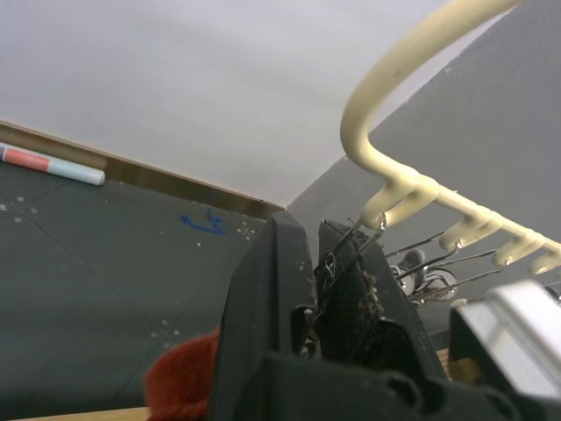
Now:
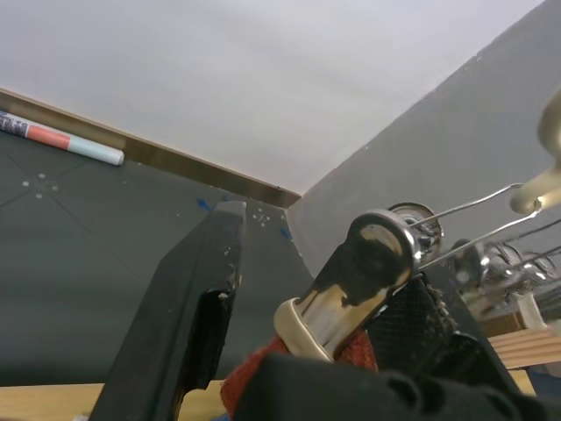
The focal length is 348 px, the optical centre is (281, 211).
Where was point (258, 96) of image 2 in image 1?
[236, 112]
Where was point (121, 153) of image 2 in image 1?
[102, 173]
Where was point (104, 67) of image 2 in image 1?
[81, 89]
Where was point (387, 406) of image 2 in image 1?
on the gripper
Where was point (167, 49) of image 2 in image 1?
[144, 70]
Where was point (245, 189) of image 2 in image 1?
[229, 204]
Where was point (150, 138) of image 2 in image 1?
[130, 157]
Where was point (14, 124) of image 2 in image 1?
out of view
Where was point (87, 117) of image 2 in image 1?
[66, 138]
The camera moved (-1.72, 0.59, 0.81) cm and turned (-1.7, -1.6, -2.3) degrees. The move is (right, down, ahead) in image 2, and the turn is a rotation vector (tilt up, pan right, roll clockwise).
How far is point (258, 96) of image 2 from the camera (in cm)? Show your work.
In image 1: (236, 112)
Lens distortion: small
With the camera's turn undone = (236, 112) rotated by (1.7, 1.6, 2.3) degrees = (250, 100)
Disparity in x = 250 - 258 = -8 px, too small to triangulate
Depth ≈ 68.1 cm
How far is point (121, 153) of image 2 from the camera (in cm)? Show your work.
In image 1: (102, 173)
Lens distortion: small
With the camera's turn undone = (102, 173) rotated by (1.7, 1.6, 2.3) degrees = (115, 156)
Disparity in x = 115 - 121 = -6 px, too small to triangulate
Depth ≈ 74.1 cm
